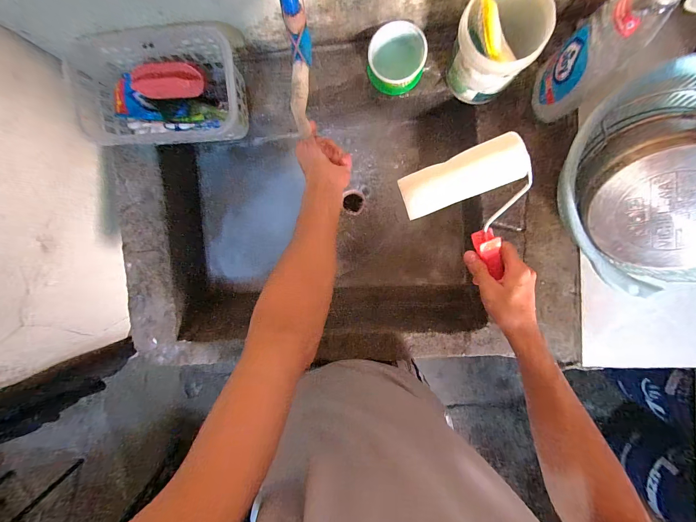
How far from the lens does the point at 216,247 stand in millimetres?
745

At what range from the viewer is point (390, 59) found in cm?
52.1

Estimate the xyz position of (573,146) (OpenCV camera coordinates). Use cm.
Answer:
(31.9, -16.2, 42.3)

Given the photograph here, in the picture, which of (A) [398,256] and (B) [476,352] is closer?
(B) [476,352]

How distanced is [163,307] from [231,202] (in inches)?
11.40

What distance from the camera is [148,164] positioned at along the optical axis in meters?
0.60

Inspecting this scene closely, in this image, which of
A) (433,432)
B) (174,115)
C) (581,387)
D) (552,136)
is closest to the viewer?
(433,432)

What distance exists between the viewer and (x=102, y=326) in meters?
0.89

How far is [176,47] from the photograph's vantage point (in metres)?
0.50

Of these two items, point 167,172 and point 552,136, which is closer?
point 552,136

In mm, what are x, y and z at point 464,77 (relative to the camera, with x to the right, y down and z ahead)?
(184, -290, 473)

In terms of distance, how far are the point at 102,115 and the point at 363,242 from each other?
56.5 cm

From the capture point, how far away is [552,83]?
1.505 feet

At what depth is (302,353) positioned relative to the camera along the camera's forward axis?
298 mm

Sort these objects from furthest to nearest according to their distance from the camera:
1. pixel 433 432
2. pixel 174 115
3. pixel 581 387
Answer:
pixel 581 387, pixel 174 115, pixel 433 432

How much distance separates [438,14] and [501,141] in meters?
0.33

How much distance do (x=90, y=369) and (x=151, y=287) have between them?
21.36 inches

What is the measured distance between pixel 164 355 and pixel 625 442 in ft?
5.09

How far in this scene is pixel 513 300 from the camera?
1.207 ft

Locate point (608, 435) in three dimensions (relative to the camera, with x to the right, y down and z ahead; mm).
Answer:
(1012, 679, 1161)

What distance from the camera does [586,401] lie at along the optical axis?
125.8 cm

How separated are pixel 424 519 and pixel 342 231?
1.821 feet

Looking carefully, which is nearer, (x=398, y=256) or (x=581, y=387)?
(x=398, y=256)
